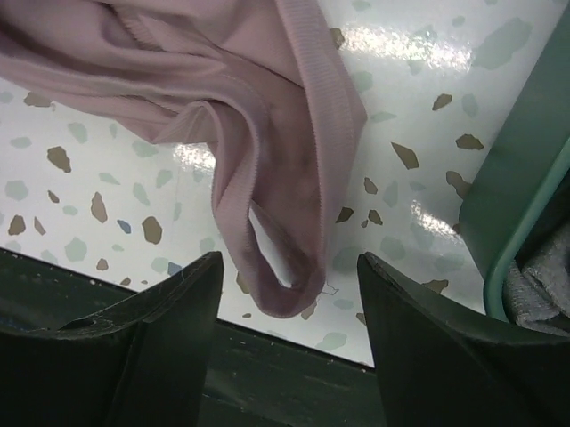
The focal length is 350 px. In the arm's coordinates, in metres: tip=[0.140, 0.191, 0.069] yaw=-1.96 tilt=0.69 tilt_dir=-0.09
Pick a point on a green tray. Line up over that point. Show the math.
Green tray: pixel (527, 162)
Going straight down, the gripper lands at: (308, 234)
Gap right in the image ≈ 0.083 m
Gap up in the image ≈ 0.044 m
Image right, in the arm's axes = (cos(yaw), sin(yaw)) = (cos(-1.96), sin(-1.96)) = (-0.379, -0.925)
Image up, in the arm's axes = (-sin(yaw), cos(yaw)) = (0.925, -0.379)
Move = gap right × image right + gap up × image up = 0.083 × (-0.379, -0.925) + 0.044 × (0.925, -0.379) = (0.009, -0.093) m
Target = tip + move = (0.140, 0.191) + (0.009, -0.093) = (0.149, 0.098) m
Length of the move = √(0.009² + (-0.093)²) = 0.093 m
Already lined up (within 0.02 m)? 0.093 ≥ 0.02, so no
